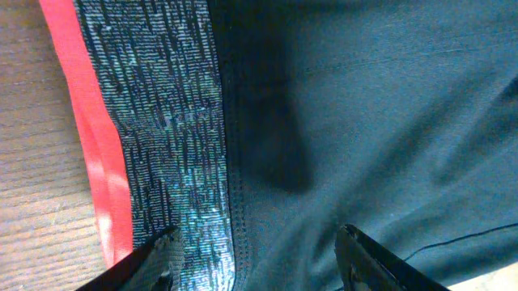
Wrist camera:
Operator: What move in the gripper's own frame would carry the fingertips to the dark fabric at pixel 369,83?
Robot: 49 mm right, 46 mm up, 46 mm forward
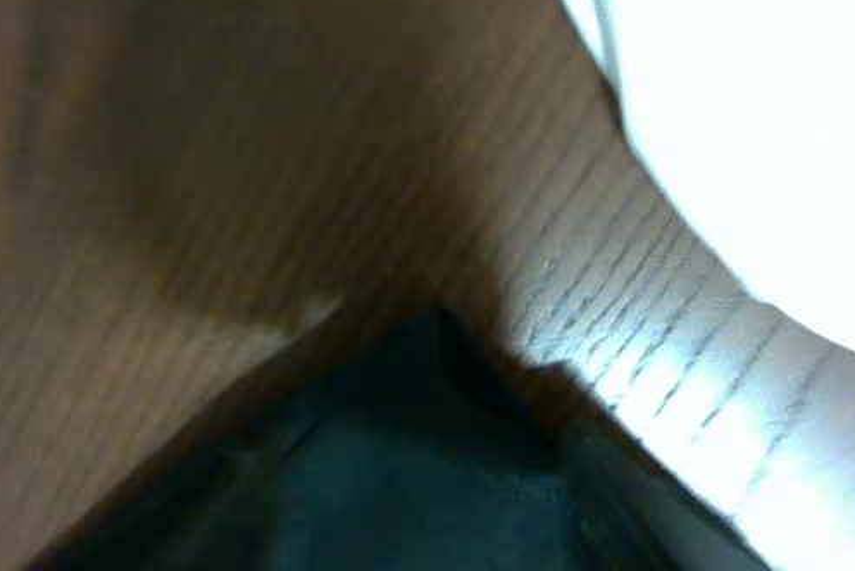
Operator: What move in the gripper's own frame would carry the fingertips to the white cloth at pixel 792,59?
Robot: 63 mm right, 63 mm up, 29 mm forward
